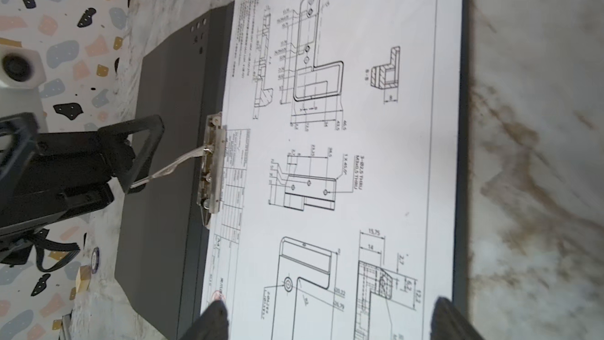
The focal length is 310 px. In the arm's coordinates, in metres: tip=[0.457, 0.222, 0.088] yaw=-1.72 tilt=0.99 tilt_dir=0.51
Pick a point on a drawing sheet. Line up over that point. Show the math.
Drawing sheet: pixel (328, 264)
Going straight down, the gripper lands at: (420, 284)
Gap right in the image: about -0.056 m
Gap up in the image: about 0.004 m
Image right, in the arm's axes = (cos(yaw), sin(yaw)) = (cos(-1.72), sin(-1.72)) = (-0.149, -0.989)
Image up, in the arm's axes = (-sin(yaw), cos(yaw)) = (0.989, -0.149)
Move = gap right * image right + gap up * image up = -0.056 * (-0.149, -0.989) + 0.004 * (0.989, -0.149) = (0.012, 0.055) m
Target = tip + move = (0.457, 0.222) + (0.012, 0.055) = (0.469, 0.277) m
Length of the move = sqrt(0.012^2 + 0.055^2) = 0.056 m
Lined up before the move (within 0.02 m)? 0.056 >= 0.02, so no
